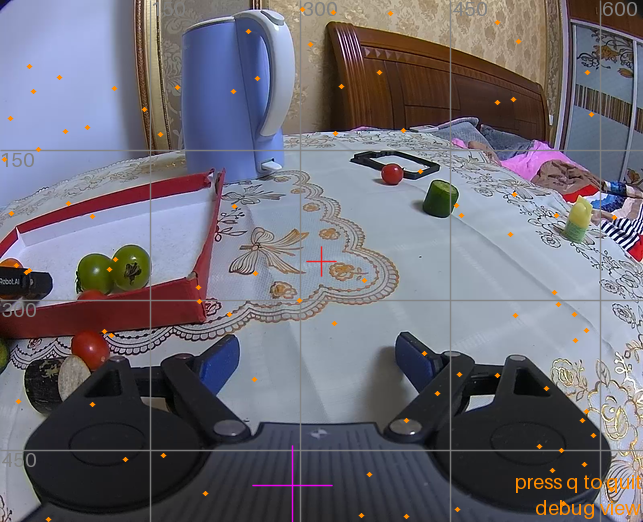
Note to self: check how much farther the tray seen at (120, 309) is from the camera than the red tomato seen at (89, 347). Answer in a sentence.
Subtracting the depth of the red tomato seen at (89, 347) from that of the tray seen at (120, 309) gives 2 centimetres.
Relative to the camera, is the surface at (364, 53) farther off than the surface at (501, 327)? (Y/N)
Y.
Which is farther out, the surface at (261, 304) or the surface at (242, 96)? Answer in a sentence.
Checking the surface at (261, 304) against the surface at (242, 96), the farther from the camera turns out to be the surface at (242, 96).
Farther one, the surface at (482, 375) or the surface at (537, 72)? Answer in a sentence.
In this photo, of the surface at (482, 375) and the surface at (537, 72), the more distant one is the surface at (537, 72).
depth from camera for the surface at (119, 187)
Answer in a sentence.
From the look of it, the surface at (119, 187) is 40 centimetres from the camera.
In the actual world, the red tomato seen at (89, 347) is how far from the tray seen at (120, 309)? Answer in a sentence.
A string stretched from the red tomato seen at (89, 347) to the tray seen at (120, 309) would measure 3 centimetres.
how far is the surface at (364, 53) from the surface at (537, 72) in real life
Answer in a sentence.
The straight-line distance between the surface at (537, 72) and the surface at (364, 53) is 173 centimetres.
